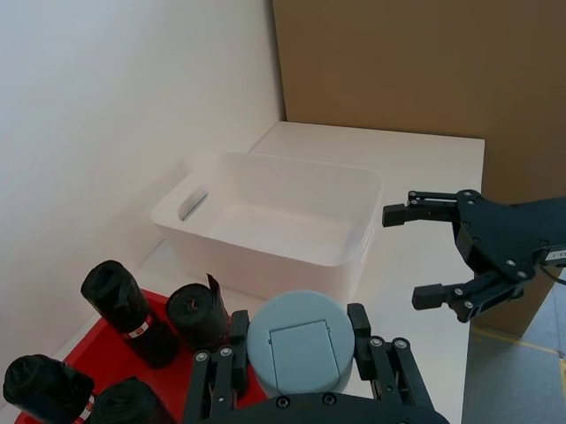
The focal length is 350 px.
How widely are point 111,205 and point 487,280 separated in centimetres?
49.0

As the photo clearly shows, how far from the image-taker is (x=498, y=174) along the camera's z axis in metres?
0.783

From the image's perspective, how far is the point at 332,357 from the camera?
0.517ft

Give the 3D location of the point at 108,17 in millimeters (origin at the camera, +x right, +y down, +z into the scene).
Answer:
(-237, -255, 463)

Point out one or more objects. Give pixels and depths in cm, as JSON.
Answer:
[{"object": "white box", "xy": [275, 222], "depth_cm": 61.9}, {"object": "pale blue cap", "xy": [296, 339], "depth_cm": 16.4}]

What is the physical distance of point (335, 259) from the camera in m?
0.538

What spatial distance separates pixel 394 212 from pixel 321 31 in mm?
634

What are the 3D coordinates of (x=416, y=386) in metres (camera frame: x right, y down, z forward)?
(0.053, 0.073, 0.140)

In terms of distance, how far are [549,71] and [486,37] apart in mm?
128

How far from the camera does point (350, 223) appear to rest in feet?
1.897

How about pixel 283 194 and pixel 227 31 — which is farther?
pixel 227 31

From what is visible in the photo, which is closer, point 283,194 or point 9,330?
point 9,330

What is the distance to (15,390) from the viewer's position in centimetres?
26.6

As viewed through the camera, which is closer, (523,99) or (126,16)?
(126,16)

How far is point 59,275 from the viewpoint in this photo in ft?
1.505

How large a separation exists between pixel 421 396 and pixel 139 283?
0.514 meters

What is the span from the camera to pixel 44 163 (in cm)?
41.9

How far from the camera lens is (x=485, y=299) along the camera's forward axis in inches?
8.59
